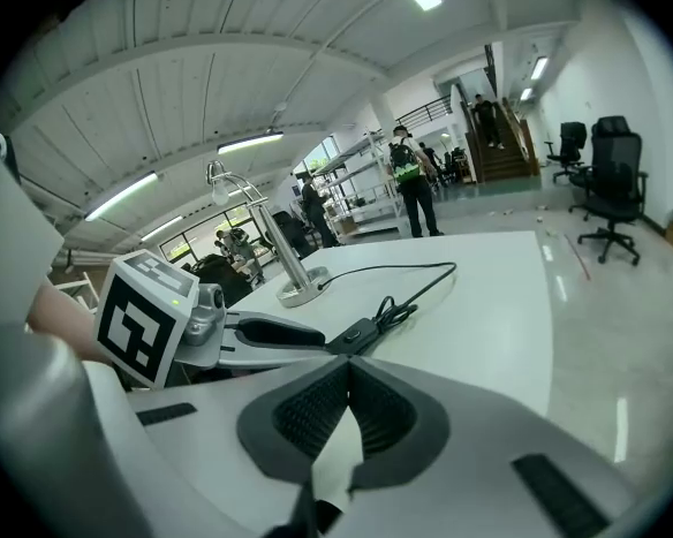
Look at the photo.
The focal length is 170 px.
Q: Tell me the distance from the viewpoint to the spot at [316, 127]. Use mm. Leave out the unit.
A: 3283
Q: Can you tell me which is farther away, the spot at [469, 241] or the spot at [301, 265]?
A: spot at [301, 265]
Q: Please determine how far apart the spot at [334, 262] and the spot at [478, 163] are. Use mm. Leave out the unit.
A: 4789
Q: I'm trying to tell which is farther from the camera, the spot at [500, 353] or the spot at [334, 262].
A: spot at [334, 262]
